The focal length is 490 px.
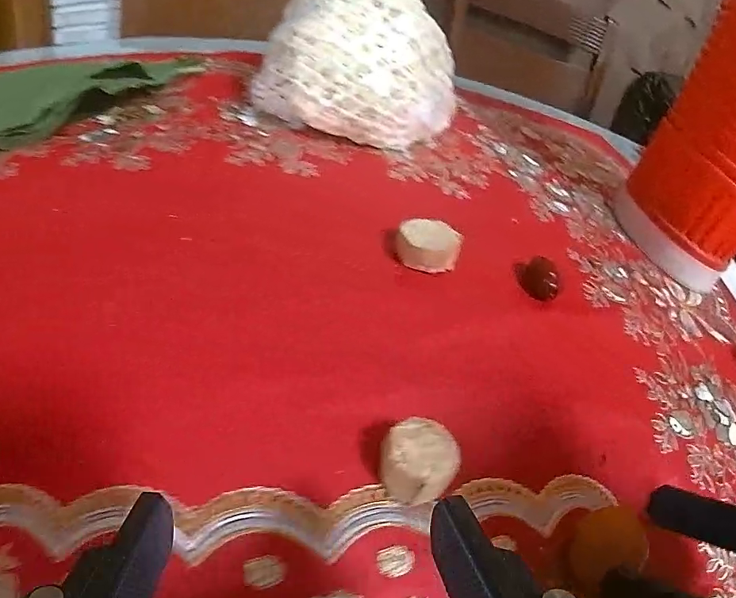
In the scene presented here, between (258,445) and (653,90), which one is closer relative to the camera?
(258,445)

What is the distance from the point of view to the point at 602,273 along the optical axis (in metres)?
0.32

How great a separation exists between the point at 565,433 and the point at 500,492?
5.3 centimetres

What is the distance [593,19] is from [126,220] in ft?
3.44

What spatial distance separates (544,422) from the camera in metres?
0.21

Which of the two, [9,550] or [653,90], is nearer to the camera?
[9,550]

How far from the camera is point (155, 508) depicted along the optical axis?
0.312ft

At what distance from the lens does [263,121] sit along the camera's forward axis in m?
0.35

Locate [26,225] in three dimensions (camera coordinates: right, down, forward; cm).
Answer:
(-18.0, -4.8, 21.6)

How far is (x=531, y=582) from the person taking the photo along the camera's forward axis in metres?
0.08

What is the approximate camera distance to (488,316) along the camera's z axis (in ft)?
0.82

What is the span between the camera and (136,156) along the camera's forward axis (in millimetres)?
279

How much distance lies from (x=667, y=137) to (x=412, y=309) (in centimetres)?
30.4

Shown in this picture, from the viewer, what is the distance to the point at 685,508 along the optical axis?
0.504 ft

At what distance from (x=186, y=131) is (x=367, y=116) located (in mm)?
125

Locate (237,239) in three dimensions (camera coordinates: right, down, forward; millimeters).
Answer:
(-65, -31, 242)

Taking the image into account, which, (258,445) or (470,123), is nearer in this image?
(258,445)

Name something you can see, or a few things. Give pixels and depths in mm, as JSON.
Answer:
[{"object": "green cloth", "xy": [21, 103], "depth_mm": 274}]
